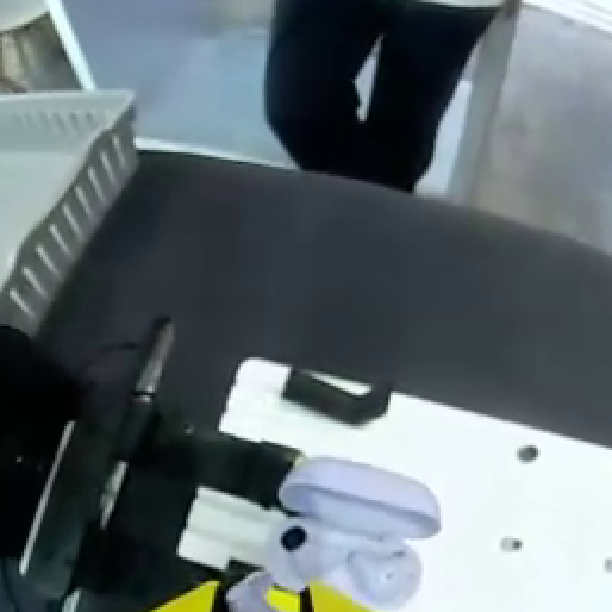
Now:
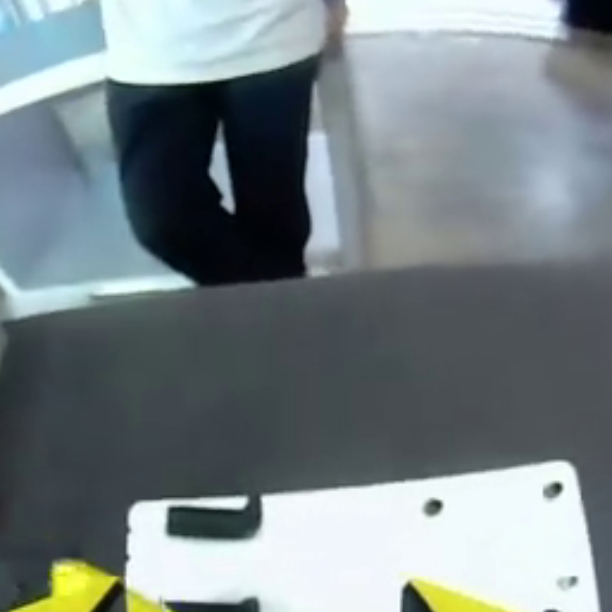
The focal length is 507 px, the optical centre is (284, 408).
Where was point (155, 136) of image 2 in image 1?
[317, 27]
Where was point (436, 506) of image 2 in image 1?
[532, 453]
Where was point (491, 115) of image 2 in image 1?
out of view
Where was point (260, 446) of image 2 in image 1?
[375, 343]
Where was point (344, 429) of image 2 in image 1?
[464, 355]
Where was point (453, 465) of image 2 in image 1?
[548, 424]
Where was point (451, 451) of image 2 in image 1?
[552, 409]
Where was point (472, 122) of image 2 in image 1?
[601, 124]
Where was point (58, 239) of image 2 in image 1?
[166, 96]
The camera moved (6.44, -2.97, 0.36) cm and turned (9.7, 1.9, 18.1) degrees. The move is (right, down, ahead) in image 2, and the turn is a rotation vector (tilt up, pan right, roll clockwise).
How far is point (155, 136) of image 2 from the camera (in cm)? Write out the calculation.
Match in image 1: (317, 27)
Lens distortion: too large to triangulate
Estimated depth ≈ 66.9 cm
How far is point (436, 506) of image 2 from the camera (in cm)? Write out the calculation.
Match in image 1: (532, 453)
Lens distortion: too large to triangulate
Estimated depth ≈ 29.4 cm
